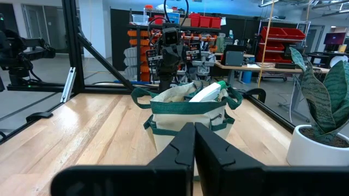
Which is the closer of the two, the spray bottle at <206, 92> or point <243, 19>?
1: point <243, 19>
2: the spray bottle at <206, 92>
2
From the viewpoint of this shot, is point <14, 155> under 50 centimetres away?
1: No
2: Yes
2
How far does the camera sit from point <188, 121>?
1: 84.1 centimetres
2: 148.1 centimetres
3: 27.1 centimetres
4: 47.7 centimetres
3
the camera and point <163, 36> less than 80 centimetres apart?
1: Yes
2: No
1
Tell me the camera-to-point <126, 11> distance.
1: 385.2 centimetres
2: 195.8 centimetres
1
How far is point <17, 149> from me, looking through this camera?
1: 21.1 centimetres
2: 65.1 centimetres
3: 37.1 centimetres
3
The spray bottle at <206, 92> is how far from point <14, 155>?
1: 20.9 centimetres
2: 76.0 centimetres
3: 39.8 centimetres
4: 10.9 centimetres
3
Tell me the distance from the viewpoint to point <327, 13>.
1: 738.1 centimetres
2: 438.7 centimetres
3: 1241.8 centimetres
2
